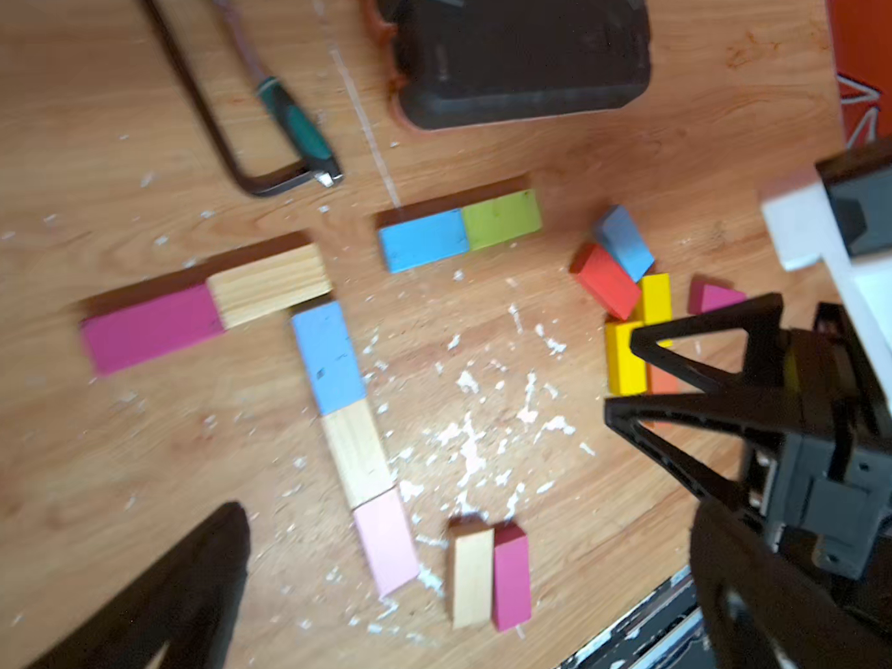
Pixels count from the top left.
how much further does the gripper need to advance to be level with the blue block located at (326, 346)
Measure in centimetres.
Around 16 centimetres
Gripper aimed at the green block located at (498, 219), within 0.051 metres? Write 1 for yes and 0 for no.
1
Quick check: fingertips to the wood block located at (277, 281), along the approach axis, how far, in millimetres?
Around 163 millimetres
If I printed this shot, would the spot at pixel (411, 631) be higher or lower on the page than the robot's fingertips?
Lower
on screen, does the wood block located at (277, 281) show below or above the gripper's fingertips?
Above
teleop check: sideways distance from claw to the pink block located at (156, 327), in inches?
Left 6 inches
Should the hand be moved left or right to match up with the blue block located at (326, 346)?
Left
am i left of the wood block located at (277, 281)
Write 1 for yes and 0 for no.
0
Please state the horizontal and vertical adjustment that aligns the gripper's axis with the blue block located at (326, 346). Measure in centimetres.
Left 9 centimetres, down 7 centimetres
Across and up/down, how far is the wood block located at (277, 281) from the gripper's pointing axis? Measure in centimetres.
Left 11 centimetres, down 3 centimetres
